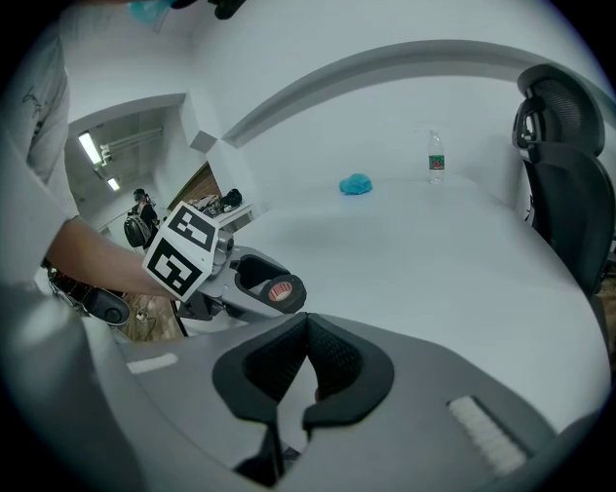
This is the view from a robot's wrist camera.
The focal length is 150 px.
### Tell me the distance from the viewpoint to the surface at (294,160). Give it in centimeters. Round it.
approximately 106 centimeters

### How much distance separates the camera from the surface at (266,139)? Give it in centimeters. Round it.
approximately 106 centimeters

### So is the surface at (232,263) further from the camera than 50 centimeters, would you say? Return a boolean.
false

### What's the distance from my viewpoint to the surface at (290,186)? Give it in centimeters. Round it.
approximately 122 centimeters

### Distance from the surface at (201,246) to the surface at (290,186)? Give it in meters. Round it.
approximately 1.21 meters

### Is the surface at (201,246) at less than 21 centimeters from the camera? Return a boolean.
true

